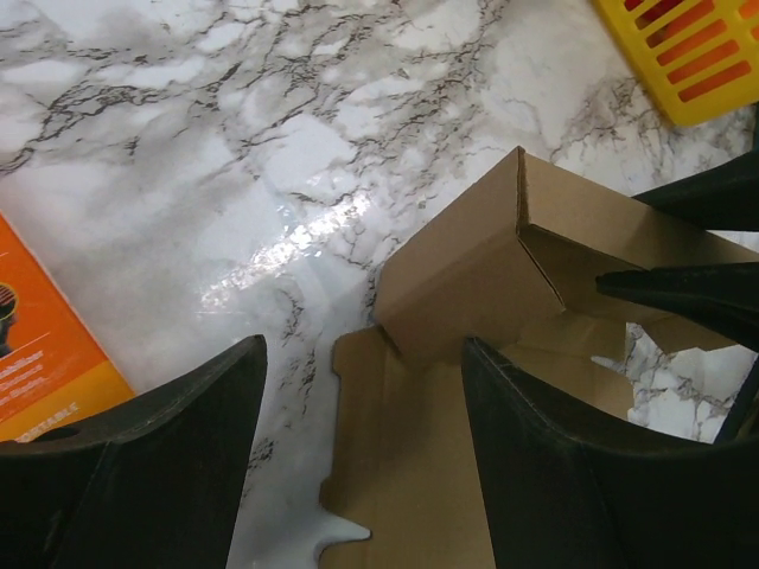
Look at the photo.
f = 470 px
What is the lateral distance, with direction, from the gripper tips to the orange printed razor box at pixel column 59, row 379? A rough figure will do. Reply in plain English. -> The arm's lateral step to align the jaws with the orange printed razor box is 0.08 m to the left.
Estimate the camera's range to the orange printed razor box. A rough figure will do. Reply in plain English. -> The scene depth at the orange printed razor box is 0.12 m.
